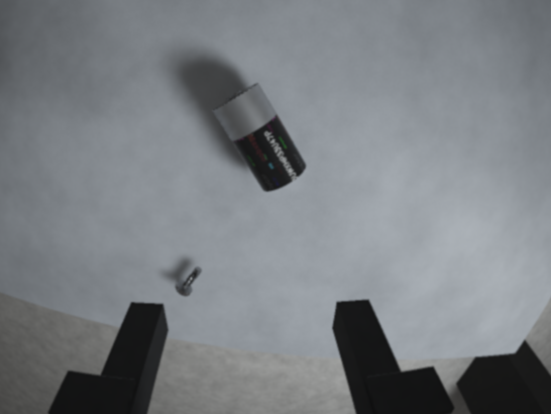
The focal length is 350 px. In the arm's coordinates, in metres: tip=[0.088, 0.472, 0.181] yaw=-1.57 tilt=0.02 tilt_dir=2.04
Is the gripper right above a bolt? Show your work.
Bolt: pixel (187, 284)
Where the gripper would land: (252, 199)
Error right in the picture ≈ -0.052 m
Error up in the picture ≈ -0.069 m
Picture right, in the arm's axes = (cos(yaw), sin(yaw)) = (cos(-1.57), sin(-1.57)) = (0.001, -1.000)
Picture up, in the arm's axes = (-sin(yaw), cos(yaw)) = (1.000, 0.001)
Move = error right × picture right + error up × picture up = -0.052 × (0.001, -1.000) + (-0.069) × (1.000, 0.001) = (-0.069, 0.052) m
Goal = tip + move = (0.088, 0.472) + (-0.069, 0.052) = (0.019, 0.524) m
Length of the move = √((-0.069)² + 0.052²) = 0.086 m
Lined up (within 0.02 m)? 0.086 ≥ 0.02, so no
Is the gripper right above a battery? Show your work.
Battery: pixel (260, 137)
Where the gripper would land: (252, 199)
Error right in the picture ≈ 0.005 m
Error up in the picture ≈ 0.052 m
Picture right, in the arm's axes = (cos(yaw), sin(yaw)) = (cos(-1.57), sin(-1.57)) = (0.001, -1.000)
Picture up, in the arm's axes = (-sin(yaw), cos(yaw)) = (1.000, 0.001)
Move = error right × picture right + error up × picture up = 0.005 × (0.001, -1.000) + 0.052 × (1.000, 0.001) = (0.052, -0.005) m
Goal = tip + move = (0.088, 0.472) + (0.052, -0.005) = (0.140, 0.467) m
Length of the move = √(0.052² + (-0.005)²) = 0.052 m
Lined up (within 0.02 m)? 0.052 ≥ 0.02, so no
